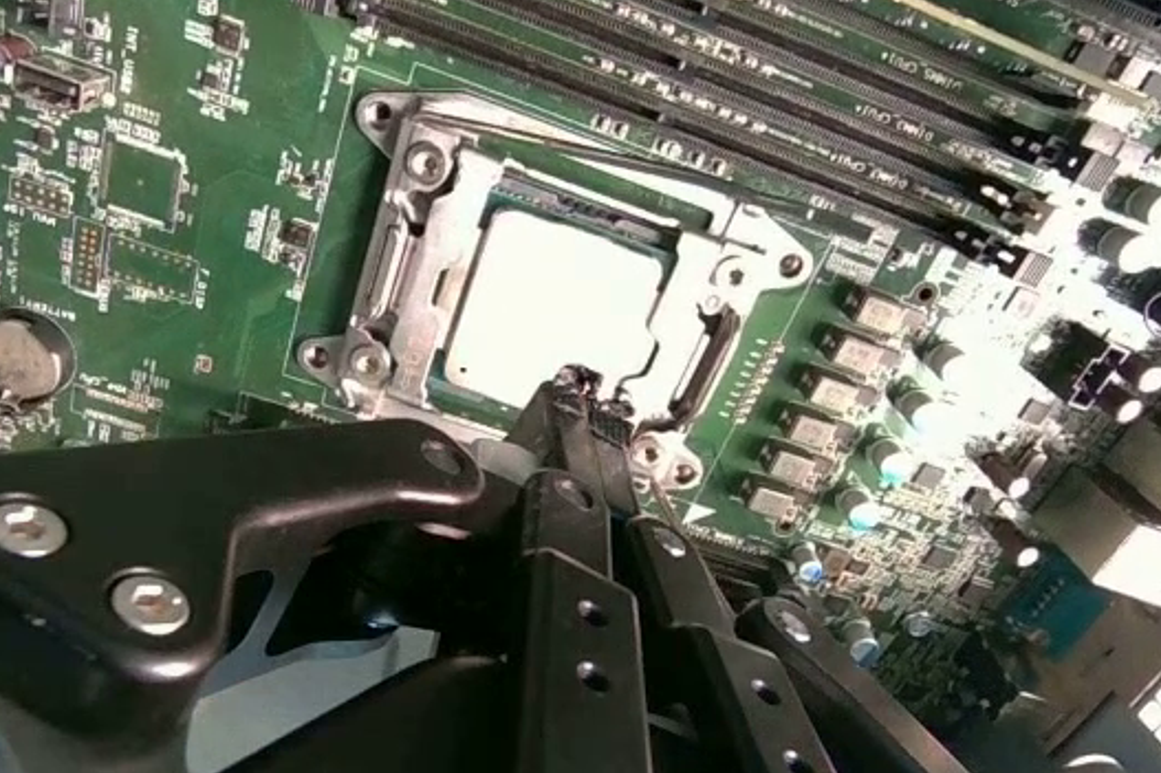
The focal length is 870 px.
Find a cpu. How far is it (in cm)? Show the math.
Position in the image: (558, 309)
Edge pixels: (466, 289), (651, 353)
Apparent span = sqrt((651 - 466)^2 + (353 - 289)^2) = 196 px
Actual span ≈ 4.4 cm
Depth = focal length * actual span / apparent span = 870 * 4.4 / 196 = 19.5 cm
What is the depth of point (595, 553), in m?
0.110
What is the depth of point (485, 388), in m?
0.200
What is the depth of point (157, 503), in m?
0.082
